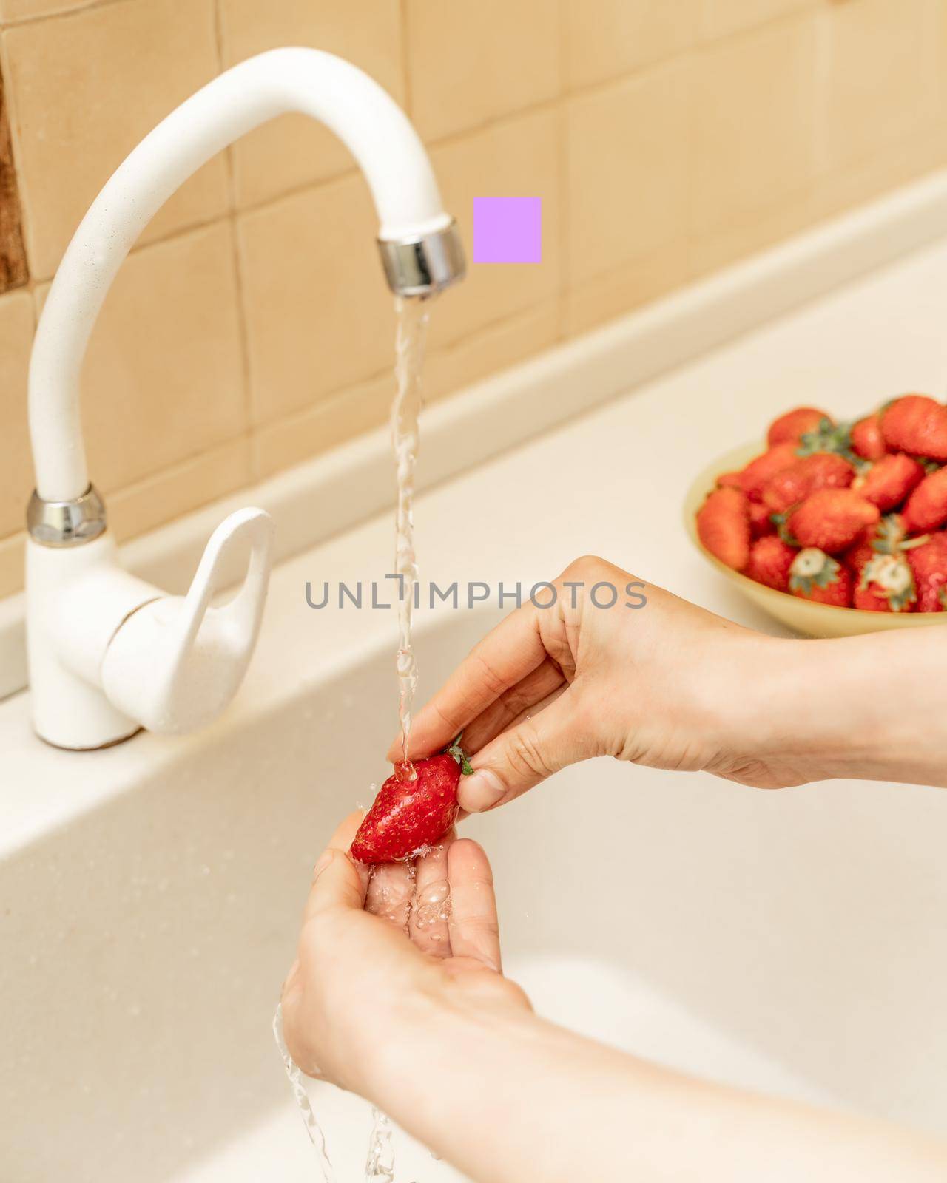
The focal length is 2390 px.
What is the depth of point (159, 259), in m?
0.93
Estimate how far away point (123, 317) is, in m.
0.93
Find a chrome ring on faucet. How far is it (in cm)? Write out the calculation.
Location: (424, 262)
Opposite edges: (385, 271), (463, 251)
Span in pixels = sqrt((463 - 385)**2 + (271 - 251)**2) = 81 px
Actual span ~ 2.3 cm
Distance from the camera = focal length * actual span / span in pixels = 2390 * 2.3 / 81 = 67.9 cm
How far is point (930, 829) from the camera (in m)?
0.95
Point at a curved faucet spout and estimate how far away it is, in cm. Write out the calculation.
Location: (69, 541)
Opposite edges: (64, 744), (311, 53)
Span in pixels = sqrt((311 - 64)**2 + (744 - 53)**2) = 734 px
Actual span ~ 25.7 cm
Distance from the camera = focal length * actual span / span in pixels = 2390 * 25.7 / 734 = 83.7 cm
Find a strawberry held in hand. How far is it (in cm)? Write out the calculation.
Location: (412, 809)
Opposite edges: (361, 861), (463, 753)
Span in pixels = sqrt((463 - 361)**2 + (861 - 753)**2) = 149 px
Actual span ~ 5.3 cm
Distance from the camera = focal length * actual span / span in pixels = 2390 * 5.3 / 149 = 85.0 cm
